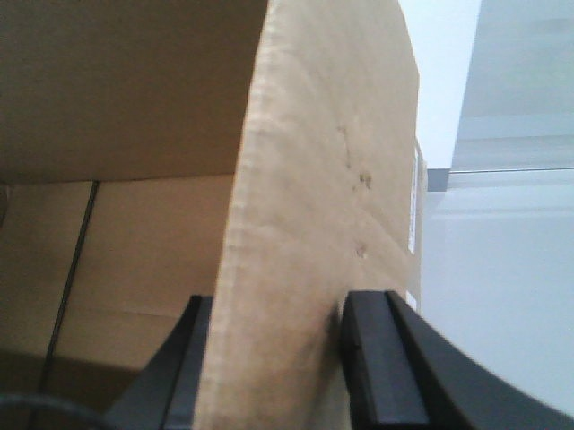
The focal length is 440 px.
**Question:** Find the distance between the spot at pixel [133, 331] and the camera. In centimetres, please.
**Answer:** approximately 36.0 centimetres

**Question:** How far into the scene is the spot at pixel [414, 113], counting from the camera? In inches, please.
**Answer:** approximately 9.4 inches

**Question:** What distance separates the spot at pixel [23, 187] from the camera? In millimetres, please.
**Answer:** approximately 448 millimetres

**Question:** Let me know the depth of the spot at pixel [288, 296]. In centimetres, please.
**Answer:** approximately 8.9 centimetres

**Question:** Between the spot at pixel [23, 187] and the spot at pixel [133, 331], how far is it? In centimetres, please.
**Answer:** approximately 20.5 centimetres

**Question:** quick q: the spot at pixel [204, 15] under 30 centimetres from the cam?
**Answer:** yep

